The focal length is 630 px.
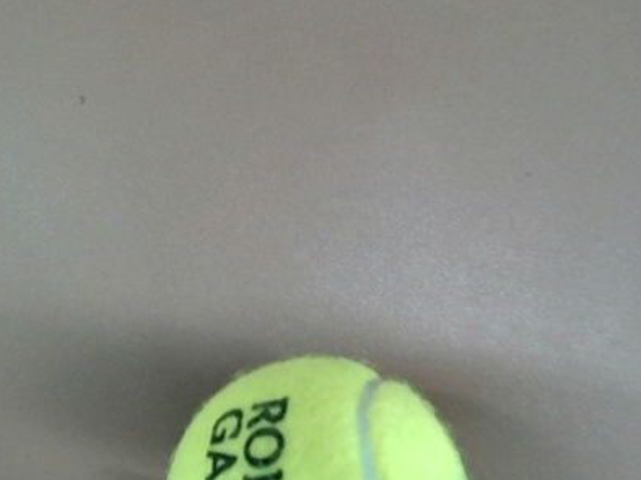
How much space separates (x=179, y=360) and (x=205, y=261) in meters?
0.030

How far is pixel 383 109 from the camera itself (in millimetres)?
185

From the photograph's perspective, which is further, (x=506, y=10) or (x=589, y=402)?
(x=506, y=10)

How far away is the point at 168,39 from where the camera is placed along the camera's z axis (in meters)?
0.198

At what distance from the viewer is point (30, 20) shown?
0.206 meters

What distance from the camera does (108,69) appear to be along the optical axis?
199 millimetres

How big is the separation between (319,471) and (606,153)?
0.121 metres

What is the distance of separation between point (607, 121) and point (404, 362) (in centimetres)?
8.8

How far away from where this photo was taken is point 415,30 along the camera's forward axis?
0.617 feet

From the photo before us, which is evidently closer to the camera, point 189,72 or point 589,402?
point 589,402

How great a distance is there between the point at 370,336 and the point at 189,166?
73 millimetres

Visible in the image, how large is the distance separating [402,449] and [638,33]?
138 mm

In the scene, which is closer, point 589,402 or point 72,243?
point 589,402

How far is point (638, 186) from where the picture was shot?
6.75 inches

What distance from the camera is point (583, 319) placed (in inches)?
6.57

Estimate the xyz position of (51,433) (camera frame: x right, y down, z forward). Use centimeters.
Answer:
(-7.9, 5.7, 18.1)

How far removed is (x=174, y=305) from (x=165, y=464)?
45 mm

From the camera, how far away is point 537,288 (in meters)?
0.170

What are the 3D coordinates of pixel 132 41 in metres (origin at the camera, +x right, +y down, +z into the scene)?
(-0.058, -0.061, 0.200)

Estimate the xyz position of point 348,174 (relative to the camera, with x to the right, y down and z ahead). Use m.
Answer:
(0.008, -0.018, 0.183)

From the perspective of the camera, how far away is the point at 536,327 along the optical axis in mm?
168
